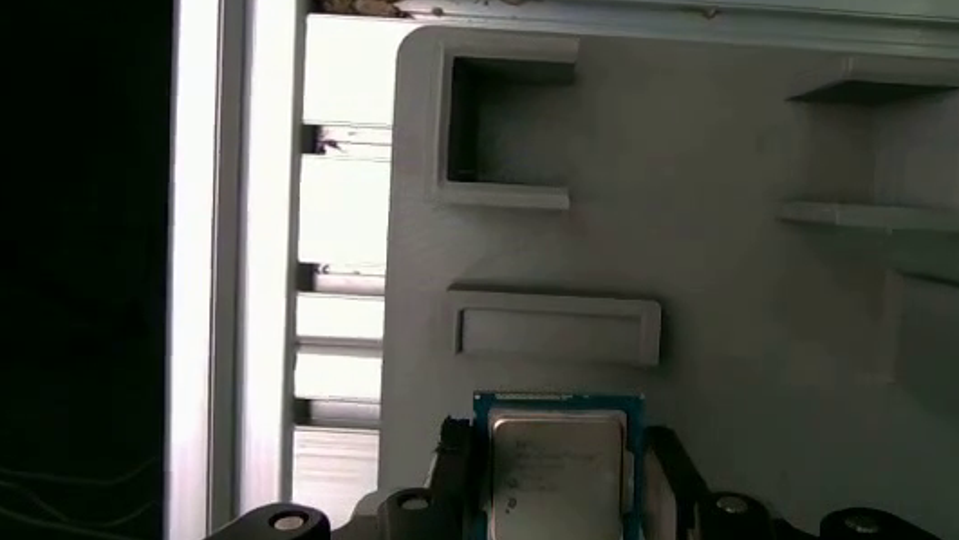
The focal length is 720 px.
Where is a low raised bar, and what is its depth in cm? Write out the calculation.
Location: (553, 329)
Opposite edges: (449, 319), (660, 334)
Span in the image = sqrt((660 - 449)^2 + (334 - 319)^2) = 212 px
Real span ≈ 5.6 cm
Distance from the camera = focal length * real span / span in the image = 720 * 5.6 / 212 = 19.0 cm
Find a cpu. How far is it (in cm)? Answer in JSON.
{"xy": [557, 481], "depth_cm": 15.5}
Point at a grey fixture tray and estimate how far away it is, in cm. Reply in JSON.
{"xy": [748, 266], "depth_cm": 20.0}
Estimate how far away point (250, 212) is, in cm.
20.7
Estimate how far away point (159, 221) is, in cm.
104.2
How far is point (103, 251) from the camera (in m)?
1.044
